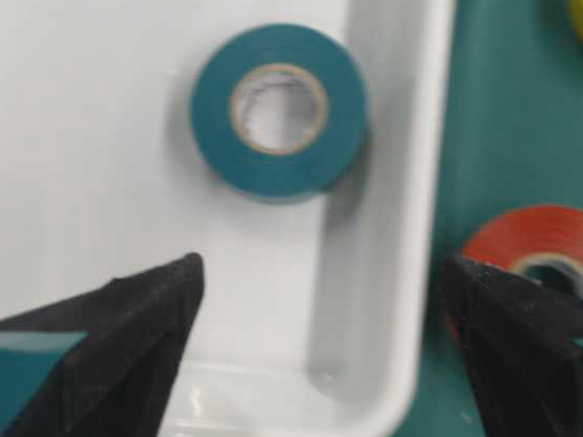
Prompt: Does the teal tape roll seen at (290, 52) measure less than 160 millimeters from side to side? True or false?
Response: true

